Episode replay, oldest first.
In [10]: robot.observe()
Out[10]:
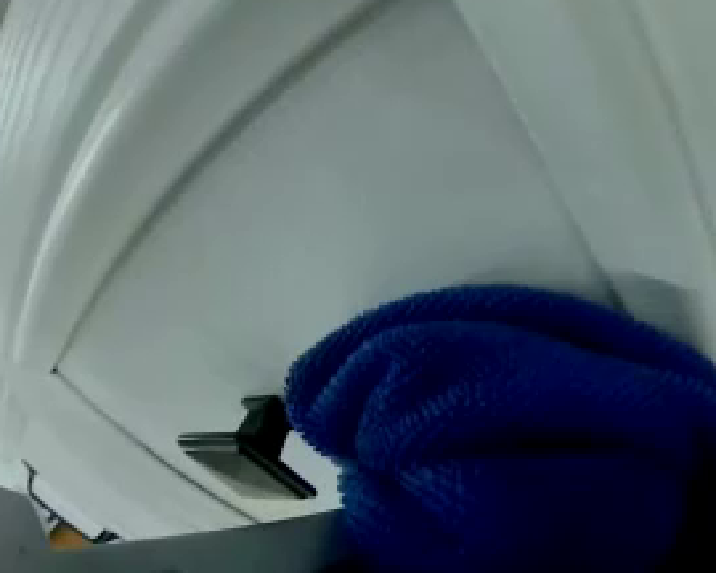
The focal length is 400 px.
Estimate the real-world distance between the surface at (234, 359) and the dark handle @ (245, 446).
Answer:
around 2.5 cm
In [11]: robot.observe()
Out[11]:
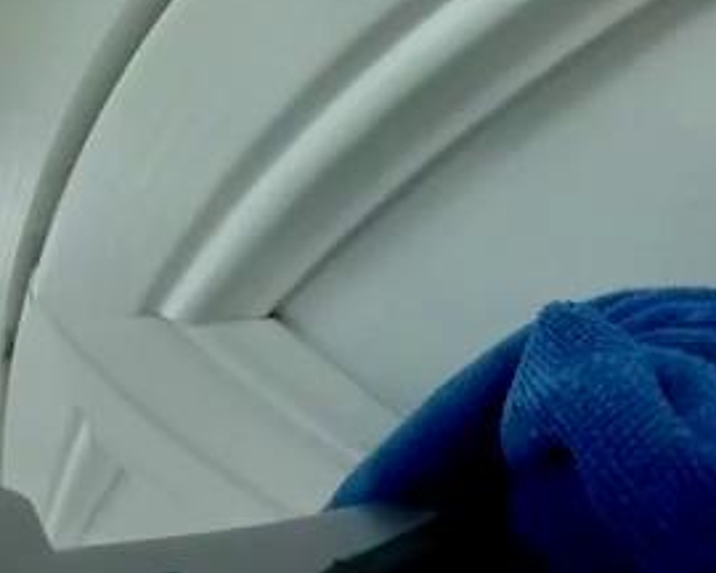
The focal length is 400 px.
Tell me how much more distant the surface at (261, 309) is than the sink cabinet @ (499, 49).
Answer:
around 2.9 cm
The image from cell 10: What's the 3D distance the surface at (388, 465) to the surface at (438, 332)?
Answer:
around 3.1 cm
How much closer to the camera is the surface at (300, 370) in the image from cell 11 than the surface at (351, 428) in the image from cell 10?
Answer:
2.1 cm
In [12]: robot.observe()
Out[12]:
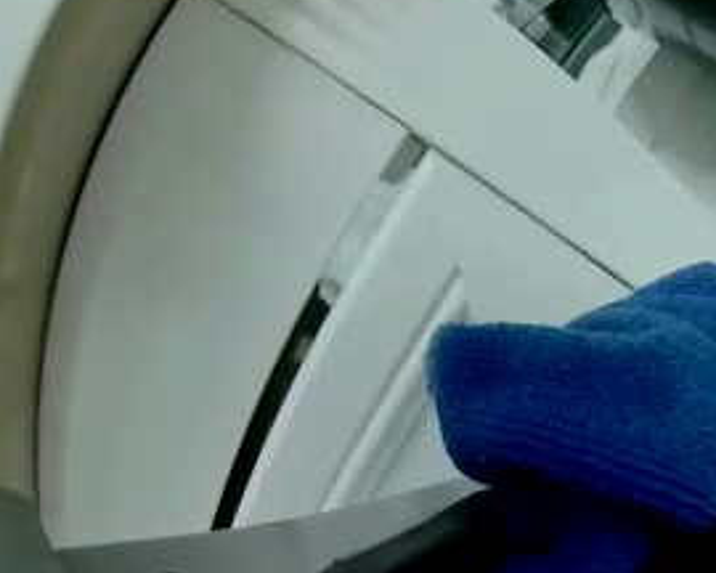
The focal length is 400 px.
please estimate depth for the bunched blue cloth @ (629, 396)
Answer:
around 5.3 cm
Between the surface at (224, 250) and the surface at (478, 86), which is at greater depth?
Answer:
the surface at (224, 250)
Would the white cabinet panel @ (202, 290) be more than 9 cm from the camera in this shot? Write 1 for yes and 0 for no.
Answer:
1
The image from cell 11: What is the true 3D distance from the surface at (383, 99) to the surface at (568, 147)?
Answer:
around 2.6 cm
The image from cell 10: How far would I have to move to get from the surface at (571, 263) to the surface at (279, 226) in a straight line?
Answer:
around 5.9 cm
